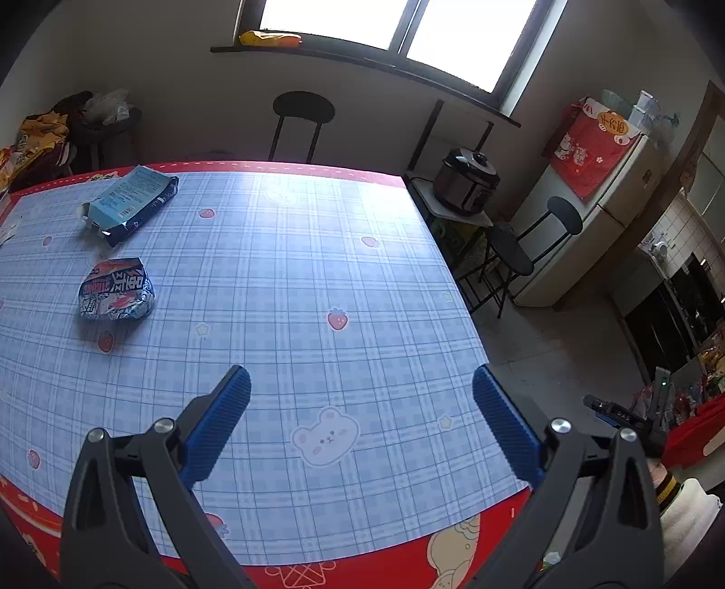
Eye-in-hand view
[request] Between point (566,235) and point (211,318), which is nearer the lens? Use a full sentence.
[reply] Weighing point (211,318) against point (566,235) for camera distance, the nearer is point (211,318).
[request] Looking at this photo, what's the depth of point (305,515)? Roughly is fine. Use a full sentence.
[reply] Point (305,515) is at a depth of 19 centimetres.
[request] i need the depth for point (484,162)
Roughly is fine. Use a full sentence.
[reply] Point (484,162) sits 108 centimetres from the camera.
